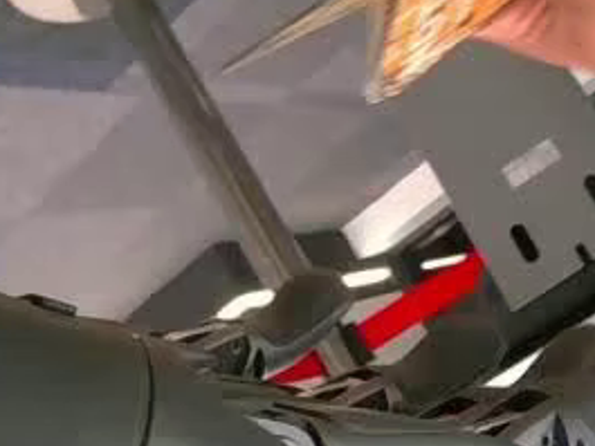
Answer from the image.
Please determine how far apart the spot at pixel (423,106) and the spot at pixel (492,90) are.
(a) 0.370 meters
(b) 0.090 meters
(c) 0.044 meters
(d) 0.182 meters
(b)

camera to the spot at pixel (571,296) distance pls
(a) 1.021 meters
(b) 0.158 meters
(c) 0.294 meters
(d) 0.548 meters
(a)

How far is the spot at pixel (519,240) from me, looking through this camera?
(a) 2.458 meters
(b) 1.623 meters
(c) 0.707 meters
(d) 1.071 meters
(d)

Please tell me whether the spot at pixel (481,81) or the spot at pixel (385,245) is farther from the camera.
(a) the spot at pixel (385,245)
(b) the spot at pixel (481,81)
(a)

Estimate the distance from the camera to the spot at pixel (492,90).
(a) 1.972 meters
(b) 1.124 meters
(b)

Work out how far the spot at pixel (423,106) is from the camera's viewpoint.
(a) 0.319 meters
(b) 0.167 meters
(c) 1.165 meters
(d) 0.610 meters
(c)

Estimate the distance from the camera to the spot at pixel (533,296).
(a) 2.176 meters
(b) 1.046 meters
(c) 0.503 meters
(b)

